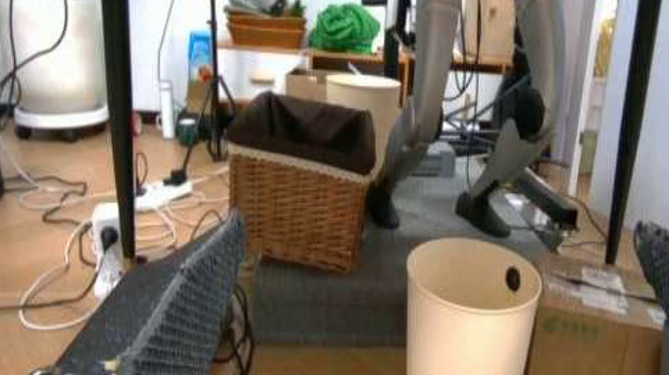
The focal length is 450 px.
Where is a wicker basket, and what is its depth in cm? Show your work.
Pixel: (301, 206)
Endpoints: (230, 196), (362, 226)
Size in the image = √((362 - 230)² + (226 - 196)²) = 135 px
True size ≈ 29.1 cm
Depth = focal length × true size / size in the image = 450 × 29.1 / 135 = 97.0 cm
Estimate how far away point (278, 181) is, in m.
0.97
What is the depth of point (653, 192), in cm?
163.7
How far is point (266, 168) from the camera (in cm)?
96.5
